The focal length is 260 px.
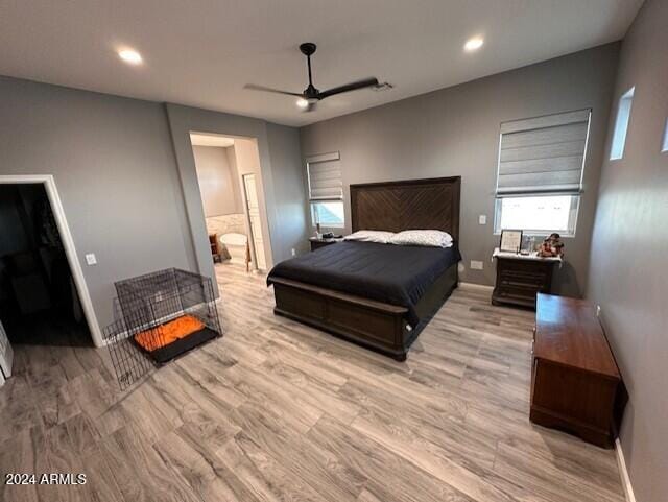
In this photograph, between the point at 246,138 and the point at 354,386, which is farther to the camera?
the point at 246,138

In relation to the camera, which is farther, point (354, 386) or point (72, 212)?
point (72, 212)

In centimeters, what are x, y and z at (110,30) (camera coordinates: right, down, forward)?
(-164, -161, 190)

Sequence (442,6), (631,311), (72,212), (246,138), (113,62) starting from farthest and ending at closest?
(246,138)
(72,212)
(113,62)
(442,6)
(631,311)

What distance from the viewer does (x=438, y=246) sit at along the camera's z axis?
3.58 m

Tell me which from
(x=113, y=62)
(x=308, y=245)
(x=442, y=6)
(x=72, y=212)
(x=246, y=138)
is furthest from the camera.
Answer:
(x=308, y=245)

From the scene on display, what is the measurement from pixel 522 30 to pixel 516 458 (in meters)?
3.30

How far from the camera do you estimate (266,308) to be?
12.5 ft

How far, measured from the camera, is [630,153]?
75.9 inches

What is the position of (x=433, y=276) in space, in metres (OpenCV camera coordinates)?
(1.14, 0.29, 2.96)

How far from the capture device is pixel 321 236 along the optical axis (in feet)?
17.2

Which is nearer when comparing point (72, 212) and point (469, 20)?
point (469, 20)

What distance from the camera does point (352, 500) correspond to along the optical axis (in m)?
1.38

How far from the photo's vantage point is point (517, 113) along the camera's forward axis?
3.16m

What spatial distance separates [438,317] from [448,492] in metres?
1.95

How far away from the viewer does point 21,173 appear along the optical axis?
8.15ft

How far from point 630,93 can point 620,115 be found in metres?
0.33

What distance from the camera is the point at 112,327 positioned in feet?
10.3

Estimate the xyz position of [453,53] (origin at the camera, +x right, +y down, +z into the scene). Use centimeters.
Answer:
(121, -200, 262)

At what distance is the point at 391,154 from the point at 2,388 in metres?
5.24

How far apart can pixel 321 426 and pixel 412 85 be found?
12.9 ft

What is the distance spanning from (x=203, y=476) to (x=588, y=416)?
2.36 m

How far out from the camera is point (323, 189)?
528cm
